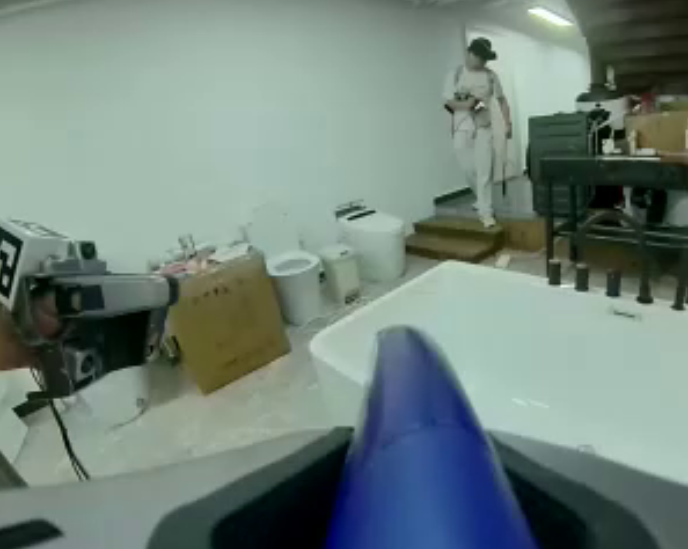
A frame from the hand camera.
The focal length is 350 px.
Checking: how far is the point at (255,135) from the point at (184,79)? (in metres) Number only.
0.640
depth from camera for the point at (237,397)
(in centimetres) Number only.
180.9
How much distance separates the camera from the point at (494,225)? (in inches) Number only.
114.5
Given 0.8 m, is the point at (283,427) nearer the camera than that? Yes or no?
No
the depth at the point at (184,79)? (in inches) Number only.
84.8
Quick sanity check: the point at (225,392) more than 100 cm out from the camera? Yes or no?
Yes
